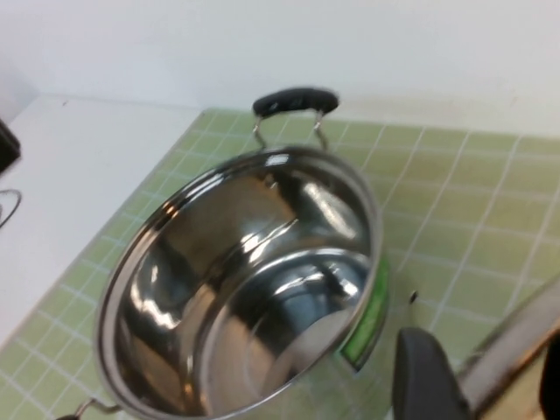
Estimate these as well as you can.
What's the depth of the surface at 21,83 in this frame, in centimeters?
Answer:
About 125.2cm
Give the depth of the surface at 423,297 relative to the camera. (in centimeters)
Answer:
About 45.6cm
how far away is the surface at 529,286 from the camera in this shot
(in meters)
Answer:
About 0.420m
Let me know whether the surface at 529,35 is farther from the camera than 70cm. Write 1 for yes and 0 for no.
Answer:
0
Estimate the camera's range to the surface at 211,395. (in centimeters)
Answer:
About 47.2cm
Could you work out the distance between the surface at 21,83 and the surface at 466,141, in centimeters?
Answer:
About 109.1cm
